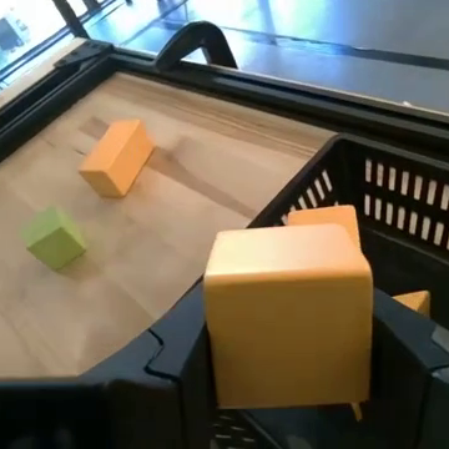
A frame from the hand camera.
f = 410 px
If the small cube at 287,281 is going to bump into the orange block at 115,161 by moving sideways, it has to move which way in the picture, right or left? Left.
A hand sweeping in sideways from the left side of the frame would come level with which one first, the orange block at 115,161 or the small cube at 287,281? The orange block.
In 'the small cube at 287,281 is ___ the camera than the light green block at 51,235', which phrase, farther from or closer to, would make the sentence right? Closer to.
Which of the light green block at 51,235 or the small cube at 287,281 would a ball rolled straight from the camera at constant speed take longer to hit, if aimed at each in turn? The light green block.
